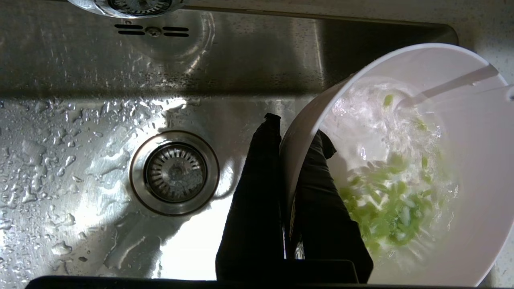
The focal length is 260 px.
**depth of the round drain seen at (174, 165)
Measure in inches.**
14.2

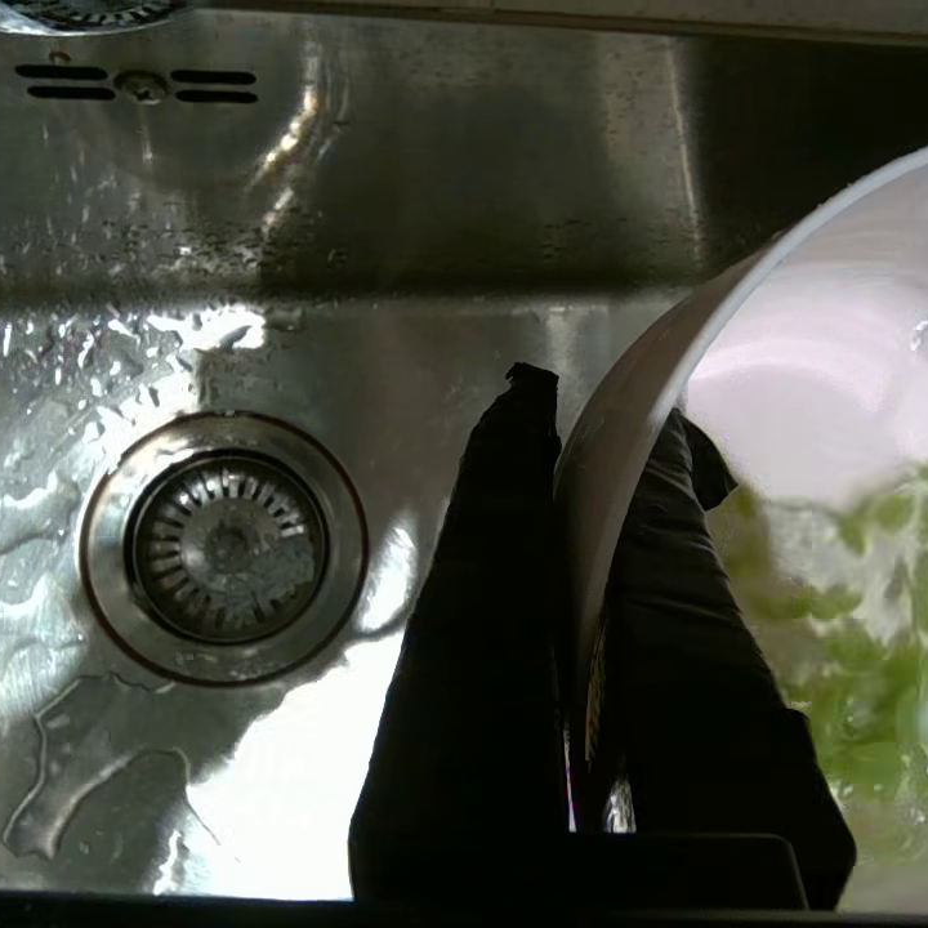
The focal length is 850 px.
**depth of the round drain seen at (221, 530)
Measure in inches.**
14.2

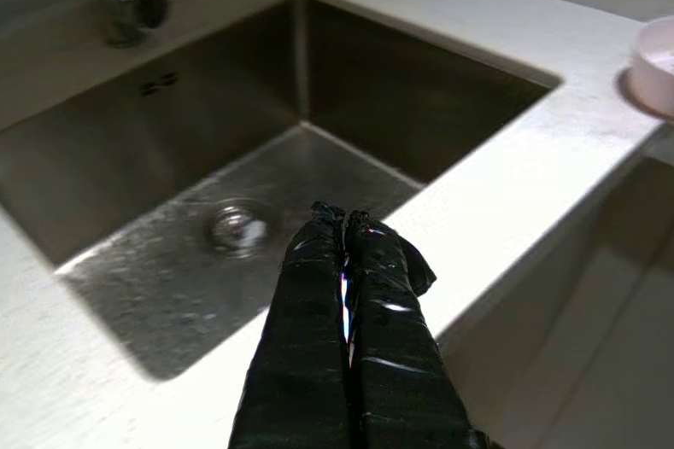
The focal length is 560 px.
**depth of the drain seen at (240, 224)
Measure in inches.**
30.1

